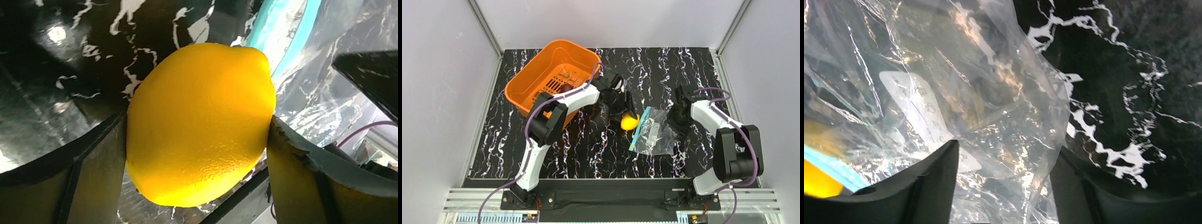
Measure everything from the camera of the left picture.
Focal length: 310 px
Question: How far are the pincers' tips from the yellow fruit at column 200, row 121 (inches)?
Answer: Approximately 1.1 inches.

